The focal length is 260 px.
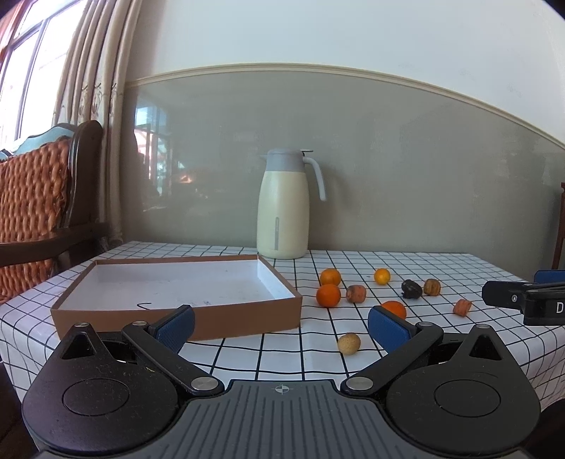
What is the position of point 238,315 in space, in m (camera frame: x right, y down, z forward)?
(-0.053, 0.086, 0.309)

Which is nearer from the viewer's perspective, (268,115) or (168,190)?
(268,115)

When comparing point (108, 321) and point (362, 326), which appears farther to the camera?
point (362, 326)

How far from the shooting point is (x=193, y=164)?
753 mm

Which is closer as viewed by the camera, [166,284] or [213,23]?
[166,284]

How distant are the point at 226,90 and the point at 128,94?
14.51 inches

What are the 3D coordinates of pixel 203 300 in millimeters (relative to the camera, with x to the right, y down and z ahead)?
(-126, 91, 405)

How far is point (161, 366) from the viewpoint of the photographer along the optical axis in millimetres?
66

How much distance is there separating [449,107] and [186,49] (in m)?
0.927

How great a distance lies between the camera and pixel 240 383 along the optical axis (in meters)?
0.061

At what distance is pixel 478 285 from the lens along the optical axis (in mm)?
481

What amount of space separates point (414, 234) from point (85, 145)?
3.550ft

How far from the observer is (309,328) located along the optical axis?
346 mm

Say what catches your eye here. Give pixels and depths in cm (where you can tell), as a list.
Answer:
- cream thermos jug [284, 208]: 63.1 cm
- empty brown cardboard box [241, 319]: 31.2 cm
- orange woven cushion [32, 212]

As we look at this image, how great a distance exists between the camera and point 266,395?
0.057 metres

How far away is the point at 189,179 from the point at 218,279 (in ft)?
1.355

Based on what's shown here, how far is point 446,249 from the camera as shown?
78.9cm

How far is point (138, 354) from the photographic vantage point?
0.074 m
